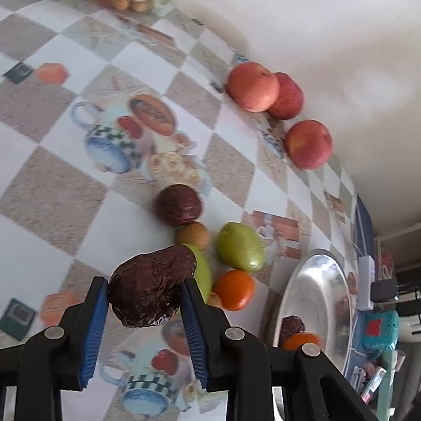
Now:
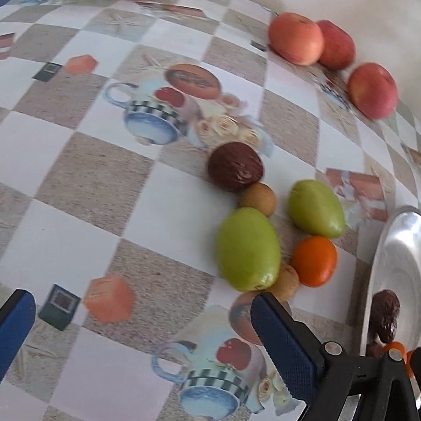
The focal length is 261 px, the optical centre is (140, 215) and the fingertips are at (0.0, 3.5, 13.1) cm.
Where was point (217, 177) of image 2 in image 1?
[163, 214]
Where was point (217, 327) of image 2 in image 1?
[152, 340]
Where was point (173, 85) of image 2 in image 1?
[135, 115]
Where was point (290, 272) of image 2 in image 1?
[214, 298]
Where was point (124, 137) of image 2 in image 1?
[83, 160]
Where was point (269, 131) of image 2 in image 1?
[209, 172]
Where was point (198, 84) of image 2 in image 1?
[156, 119]
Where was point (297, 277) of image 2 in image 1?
[220, 303]
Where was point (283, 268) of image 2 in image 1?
[209, 295]
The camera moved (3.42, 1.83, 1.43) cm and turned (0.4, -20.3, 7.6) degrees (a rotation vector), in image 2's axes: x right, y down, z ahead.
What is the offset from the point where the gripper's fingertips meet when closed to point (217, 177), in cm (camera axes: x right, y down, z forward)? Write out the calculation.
In image 1: (163, 214)
Lens distortion: small
Corrected for the turn = (163, 214) rotated by (-0.4, 20.3, -7.6) degrees = (263, 206)
Shift in x = 263 - 217 = 46 px
Pixels from centre = 263 - 140 = 123 px
Depth = (focal length * move right - pixels from centre * move ahead) / shift = (261 * 3.42 - 123 * 1.43) / 46 = (892.62 - 175.89) / 46 = 716.73 / 46 = 15.6 cm
Right of the camera: about 4.8 cm
Down from the camera: about -2.4 cm
From the fingertips = (right, down, depth) - fingertips = (4.8, -2.4, 15.6) - (0.0, 3.5, 13.1) = (4.8, -5.9, 2.5) cm
If I closed now, would that point be between the fingertips? no
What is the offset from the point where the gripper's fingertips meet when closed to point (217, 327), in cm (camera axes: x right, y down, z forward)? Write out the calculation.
In image 1: (152, 340)
Lens distortion: too large to triangulate
Estimated depth: about 15.1 cm
Right of the camera: about 5.0 cm
Down from the camera: about 7.2 cm
From the fingertips = (right, down, depth) - fingertips = (5.0, 7.2, 15.1) - (0.0, 3.5, 13.1) = (5.0, 3.7, 2.0) cm
If I closed now, would that point be between the fingertips? no
